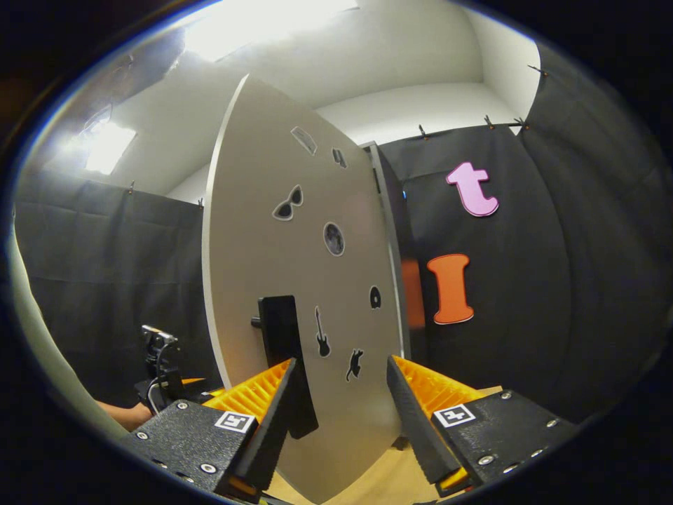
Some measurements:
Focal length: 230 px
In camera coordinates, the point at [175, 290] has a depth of 99.8 cm.
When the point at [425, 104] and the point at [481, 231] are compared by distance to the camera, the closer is the point at [481, 231].
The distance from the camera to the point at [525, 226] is 45.8 cm.
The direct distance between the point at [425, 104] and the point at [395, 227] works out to 115.0 cm.
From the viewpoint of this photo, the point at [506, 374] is 41.0 cm away.
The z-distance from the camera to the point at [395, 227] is 32.8 cm.
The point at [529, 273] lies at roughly 43.9 cm from the camera.
